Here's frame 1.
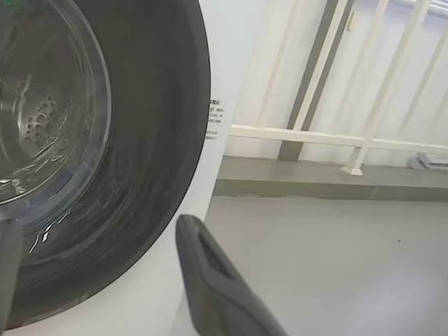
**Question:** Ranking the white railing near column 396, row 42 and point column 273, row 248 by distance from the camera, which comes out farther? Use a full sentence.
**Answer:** Of the white railing near column 396, row 42 and point column 273, row 248, the one farther from the camera is the white railing near column 396, row 42.

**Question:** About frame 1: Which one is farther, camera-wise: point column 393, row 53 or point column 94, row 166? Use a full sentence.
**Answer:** Comparing point column 94, row 166 and point column 393, row 53, the more distant object is point column 393, row 53.

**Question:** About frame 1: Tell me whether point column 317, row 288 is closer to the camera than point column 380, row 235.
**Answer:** yes

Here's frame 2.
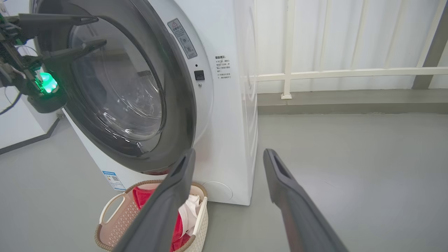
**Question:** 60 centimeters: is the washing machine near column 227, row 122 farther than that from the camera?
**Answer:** no

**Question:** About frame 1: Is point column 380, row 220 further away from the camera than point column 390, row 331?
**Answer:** yes

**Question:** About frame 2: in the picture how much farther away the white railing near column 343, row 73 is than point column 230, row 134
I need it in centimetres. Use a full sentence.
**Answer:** Subtracting the depth of point column 230, row 134 from that of the white railing near column 343, row 73 gives 65 centimeters.

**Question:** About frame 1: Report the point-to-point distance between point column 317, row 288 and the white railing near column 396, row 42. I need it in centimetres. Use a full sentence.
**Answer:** Going straight from point column 317, row 288 to the white railing near column 396, row 42 covers 120 centimeters.

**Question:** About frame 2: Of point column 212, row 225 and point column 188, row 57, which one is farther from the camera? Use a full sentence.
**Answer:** Of point column 188, row 57 and point column 212, row 225, the one sitting further away is point column 212, row 225.

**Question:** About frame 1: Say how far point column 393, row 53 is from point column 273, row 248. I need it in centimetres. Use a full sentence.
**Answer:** In the real scene, point column 393, row 53 and point column 273, row 248 are separated by 109 centimeters, point to point.

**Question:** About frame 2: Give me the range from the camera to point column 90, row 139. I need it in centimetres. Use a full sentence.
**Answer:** Looking through the camera, point column 90, row 139 is about 53 centimeters away.

